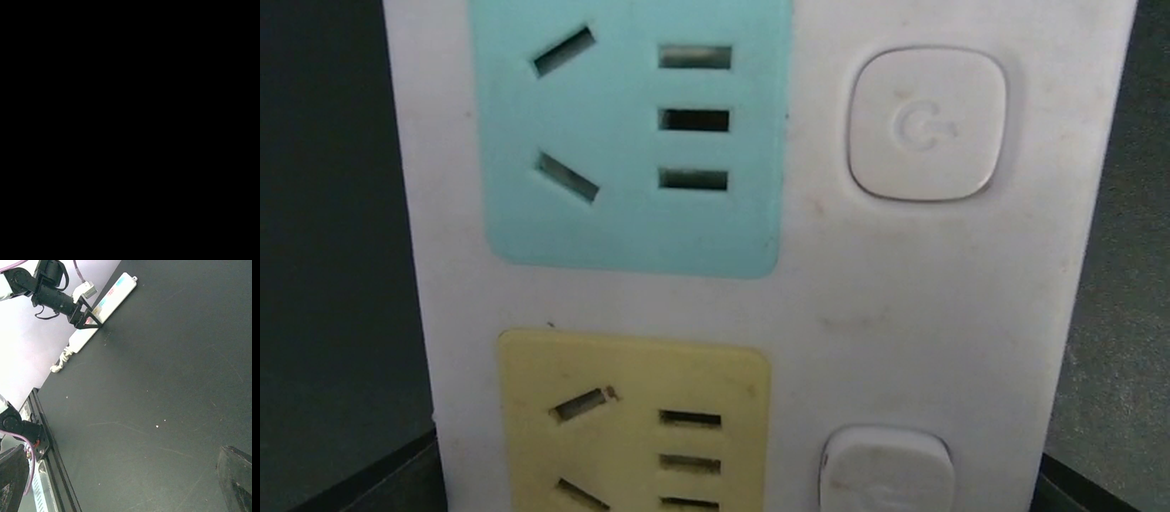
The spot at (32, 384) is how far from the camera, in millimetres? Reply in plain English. The depth of the spot at (32, 384) is 876 millimetres.
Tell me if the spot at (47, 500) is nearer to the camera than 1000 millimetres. yes
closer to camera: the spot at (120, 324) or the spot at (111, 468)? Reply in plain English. Between the spot at (120, 324) and the spot at (111, 468), the one more in the foreground is the spot at (111, 468).
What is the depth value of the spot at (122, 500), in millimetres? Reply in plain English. The spot at (122, 500) appears at a camera distance of 341 millimetres.
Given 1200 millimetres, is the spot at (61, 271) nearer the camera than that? yes
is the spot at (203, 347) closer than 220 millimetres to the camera no
